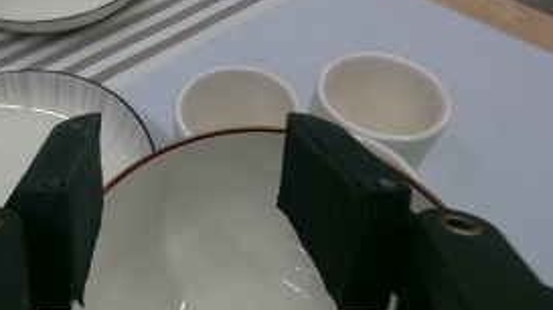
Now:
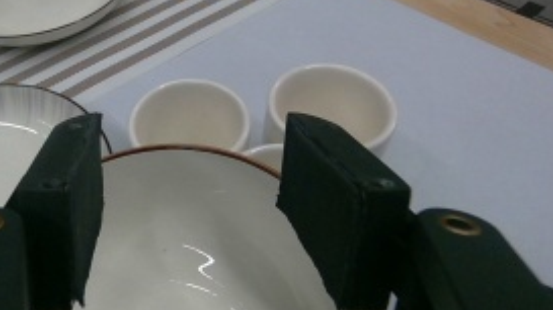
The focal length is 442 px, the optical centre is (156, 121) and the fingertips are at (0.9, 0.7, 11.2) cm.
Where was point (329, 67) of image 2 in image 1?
[378, 56]
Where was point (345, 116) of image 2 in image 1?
[392, 107]
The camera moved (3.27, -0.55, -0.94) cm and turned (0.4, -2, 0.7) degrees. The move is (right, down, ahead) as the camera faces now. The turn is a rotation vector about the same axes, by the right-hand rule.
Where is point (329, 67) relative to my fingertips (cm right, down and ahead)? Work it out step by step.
Same point in image 1: (378, 56)
Lens distortion: small
Corrected for the turn = (378, 56) rotated by (-0.4, 2, -0.7) degrees = (397, 55)
Shift in x = 397 - 329 = 68 px
Pixels from centre = 397 - 156 = 241 px
Depth = (focal length * move right - pixels from centre * move ahead) / shift = (442 * 3.27 - 241 * (-0.94)) / 68 = (1445.34 - (-226.54)) / 68 = 1671.88 / 68 = 24.6 cm
Right of the camera = (x - centre x) * depth / focal length = (329 - 156) * 24.6 / 442 = 9.6 cm
Down from the camera = (y - centre y) * depth / focal length = (67 - 121) * 24.6 / 442 = -3.0 cm
From the fingertips = (right, down, depth) - fingertips = (9.6, -3.0, 24.6) - (0.9, 0.7, 11.2) = (8.7, -3.7, 13.4) cm
Would closing now pinch that exact spot? no
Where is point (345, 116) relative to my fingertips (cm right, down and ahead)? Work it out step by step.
Same point in image 1: (392, 107)
Lens distortion: small
Corrected for the turn = (392, 107) rotated by (-0.4, 2, -0.7) degrees = (412, 107)
Shift in x = 412 - 345 = 67 px
Pixels from centre = 412 - 156 = 256 px
Depth = (focal length * move right - pixels from centre * move ahead) / shift = (442 * 3.27 - 256 * (-0.94)) / 67 = (1445.34 - (-240.64)) / 67 = 1685.98 / 67 = 25.2 cm
Right of the camera = (x - centre x) * depth / focal length = (345 - 156) * 25.2 / 442 = 10.8 cm
Down from the camera = (y - centre y) * depth / focal length = (116 - 121) * 25.2 / 442 = -0.3 cm
From the fingertips = (right, down, depth) - fingertips = (10.8, -0.3, 25.2) - (0.9, 0.7, 11.2) = (9.9, -1.0, 14.0) cm
Would closing now pinch that exact spot? no
